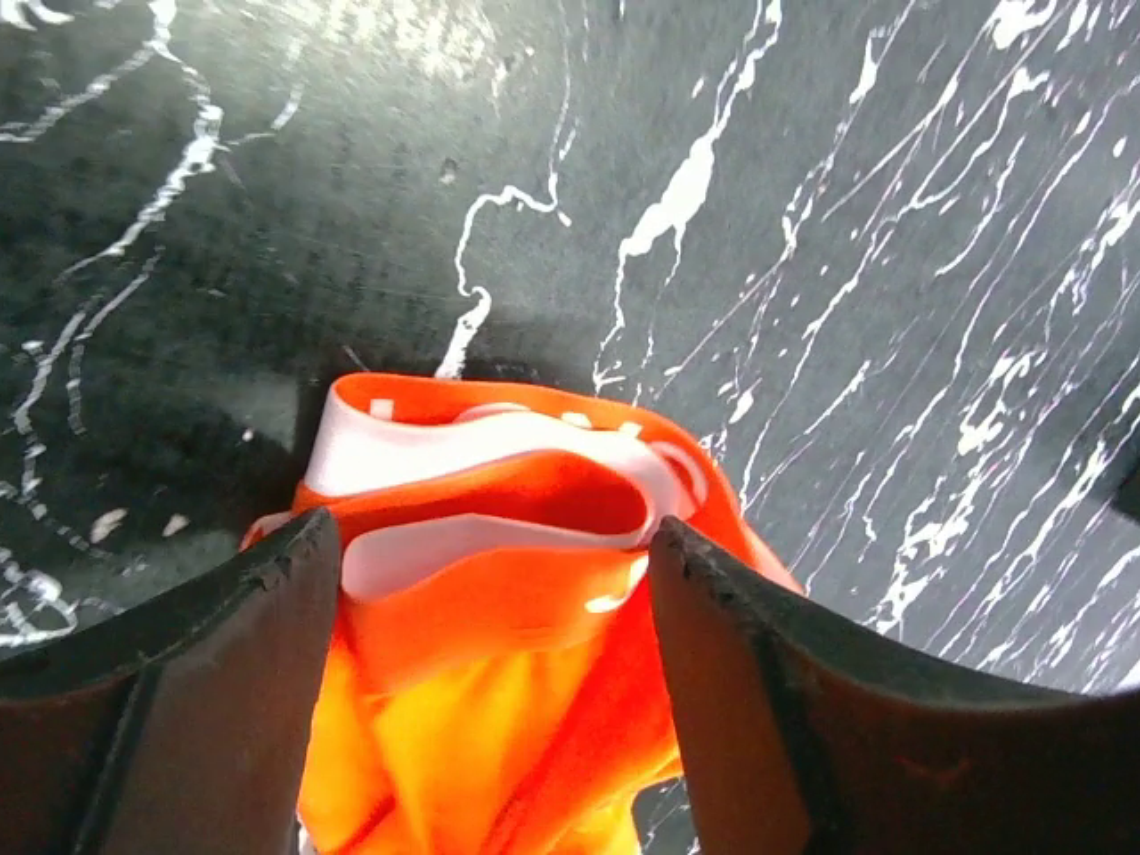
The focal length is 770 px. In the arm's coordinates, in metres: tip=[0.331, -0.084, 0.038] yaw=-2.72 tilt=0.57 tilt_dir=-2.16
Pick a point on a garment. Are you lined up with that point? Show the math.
Garment: pixel (497, 488)
Spot straight below the gripper: (490, 526)
Gap right in the image ≈ 0.004 m
Gap up in the image ≈ 0.006 m
Image right, in the arm's axes = (cos(yaw), sin(yaw)) = (cos(-2.72), sin(-2.72)) = (-0.912, -0.409)
Image up, in the arm's axes = (-sin(yaw), cos(yaw)) = (0.409, -0.912)
Move = gap right * image right + gap up * image up = 0.004 * (-0.912, -0.409) + 0.006 * (0.409, -0.912) = (-0.001, -0.007) m
Goal = tip + move = (0.331, -0.084) + (-0.001, -0.007) = (0.330, -0.091) m
Distance to move = sqrt((-0.001)^2 + (-0.007)^2) = 0.007 m
Lined up (within 0.02 m)? 0.007 < 0.02, so yes
